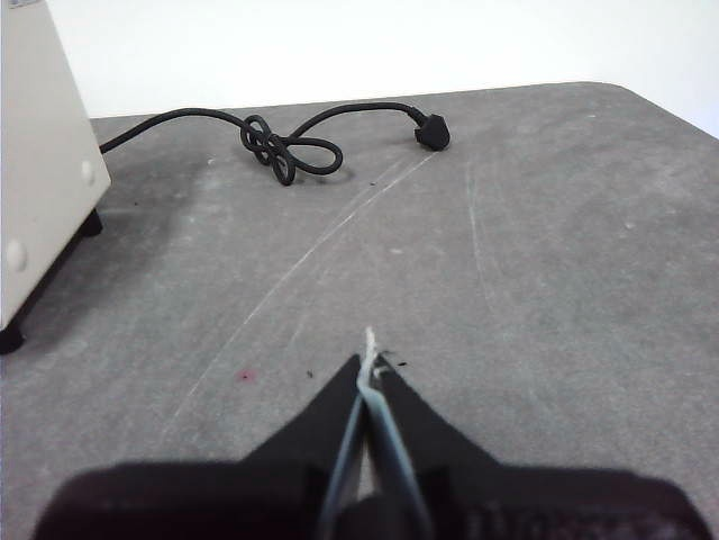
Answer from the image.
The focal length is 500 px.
How far back from the spot at pixel (483,398) is the spot at pixel (679,303) along the optical axis, in cm? Number only.
5.5
Who's farther from the camera here, the spot at pixel (230,312) or the spot at pixel (530,415)?
spot at pixel (230,312)
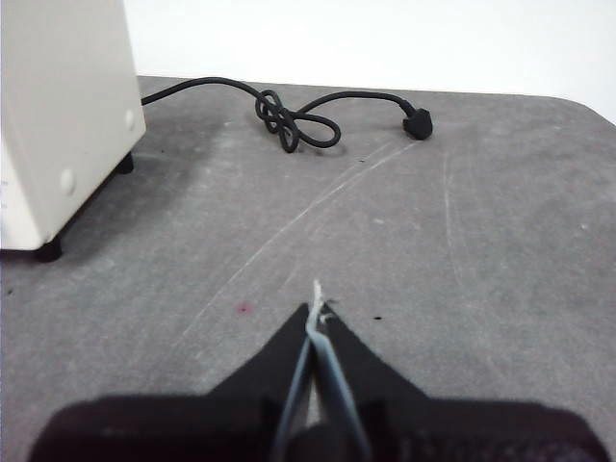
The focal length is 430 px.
How far back from the spot at pixel (10,116) is the spot at pixel (365,124) along the optical axis, in cm? Number only.
33.4
Who's farther from the camera here, the spot at pixel (327,172) or the spot at pixel (402,224)?
spot at pixel (327,172)
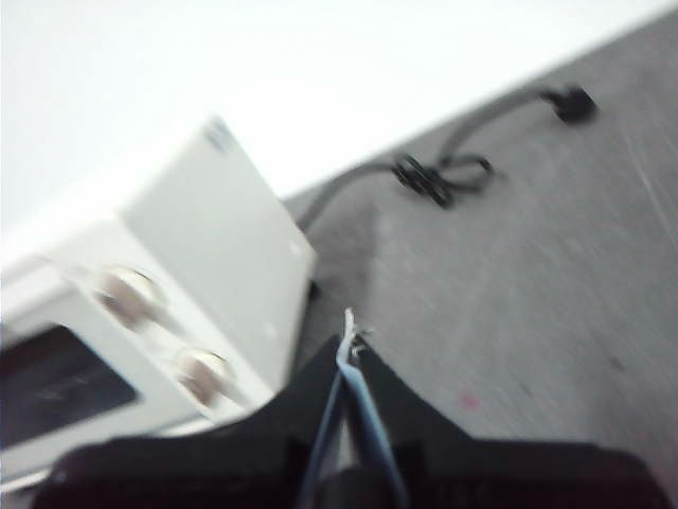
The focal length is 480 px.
How far back from the spot at pixel (24,372) is the spot at pixel (209,82) along the optical axis, in cm? Number only.
38.2
Who's farther from the camera here, the spot at pixel (72,109) or the spot at pixel (88,352)?
spot at pixel (72,109)
